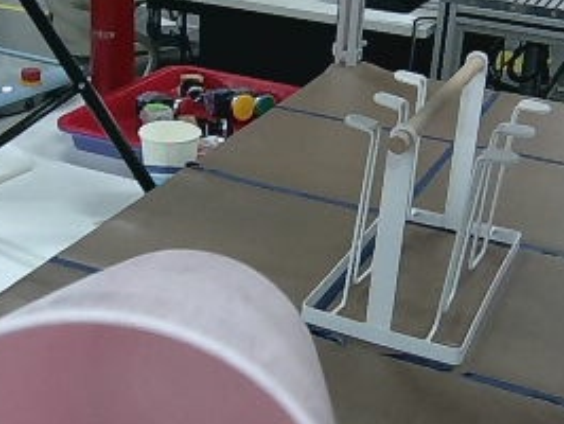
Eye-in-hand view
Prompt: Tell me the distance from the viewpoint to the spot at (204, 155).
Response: Approximately 109.5 centimeters.

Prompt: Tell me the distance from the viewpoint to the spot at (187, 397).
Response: Approximately 21.8 centimeters.

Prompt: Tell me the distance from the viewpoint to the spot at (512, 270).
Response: Approximately 89.3 centimeters.

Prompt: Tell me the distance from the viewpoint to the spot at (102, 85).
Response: Approximately 142.7 centimeters.

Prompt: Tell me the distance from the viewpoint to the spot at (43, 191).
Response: Approximately 116.4 centimeters.

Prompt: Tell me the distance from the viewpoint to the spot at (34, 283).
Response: Approximately 81.6 centimeters.

